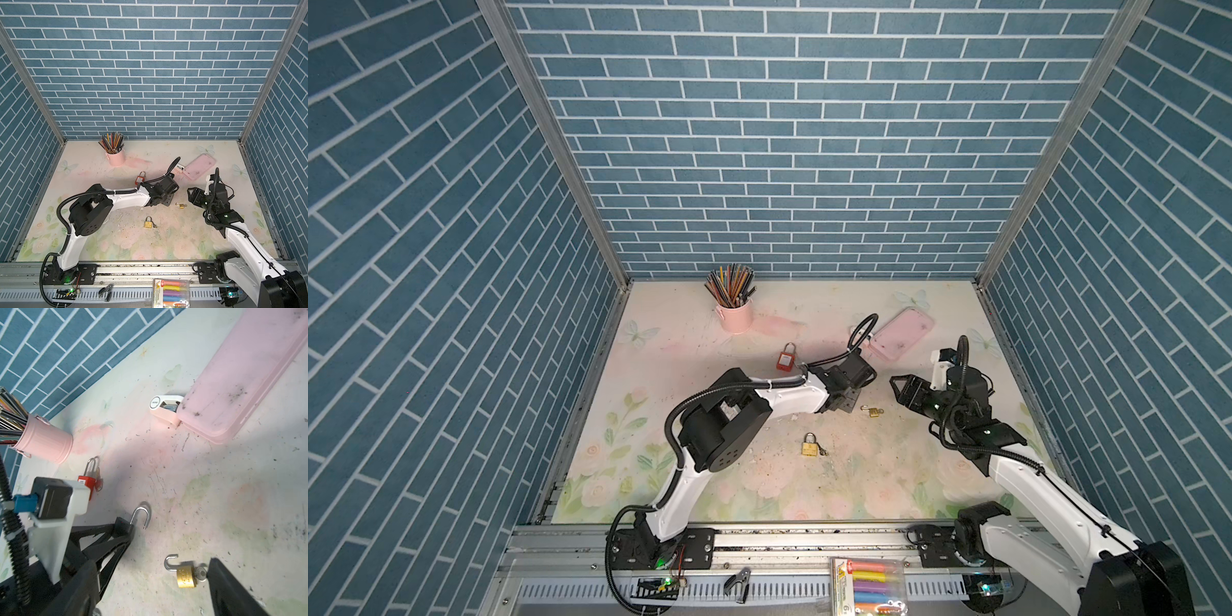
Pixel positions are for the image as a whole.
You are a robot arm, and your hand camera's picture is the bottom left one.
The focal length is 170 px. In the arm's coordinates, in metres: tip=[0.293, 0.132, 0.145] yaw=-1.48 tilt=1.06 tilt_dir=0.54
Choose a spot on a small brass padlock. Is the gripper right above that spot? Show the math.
Small brass padlock: at (185, 577)
Where the gripper would land: (222, 561)
Error right in the image ~ -0.042 m
Error up in the image ~ -0.015 m
Image right, in the arm's axes = (cos(yaw), sin(yaw)) = (cos(-1.48), sin(-1.48)) = (0.091, -0.996)
Image up, in the arm's axes = (-sin(yaw), cos(yaw)) = (0.996, 0.091)
Move = error right * image right + error up * image up = -0.042 * (0.091, -0.996) + (-0.015) * (0.996, 0.091) = (-0.019, 0.040) m
New position = tip + move = (0.293, 0.132) + (-0.019, 0.040) = (0.274, 0.172) m
Distance to move = sqrt((-0.019)**2 + 0.040**2) = 0.044 m
Lined up (within 0.02 m)? 0.044 >= 0.02, so no
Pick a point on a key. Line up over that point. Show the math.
Key: at (200, 573)
Where the gripper would land: (222, 561)
Error right in the image ~ -0.026 m
Error up in the image ~ -0.012 m
Image right, in the arm's axes = (cos(yaw), sin(yaw)) = (cos(-1.48), sin(-1.48)) = (0.091, -0.996)
Image up, in the arm's axes = (-sin(yaw), cos(yaw)) = (0.996, 0.091)
Move = error right * image right + error up * image up = -0.026 * (0.091, -0.996) + (-0.012) * (0.996, 0.091) = (-0.014, 0.025) m
New position = tip + move = (0.293, 0.132) + (-0.014, 0.025) = (0.279, 0.157) m
Distance to move = sqrt((-0.014)**2 + 0.025**2) = 0.029 m
Lined up before moving (within 0.02 m)? 0.029 >= 0.02, so no
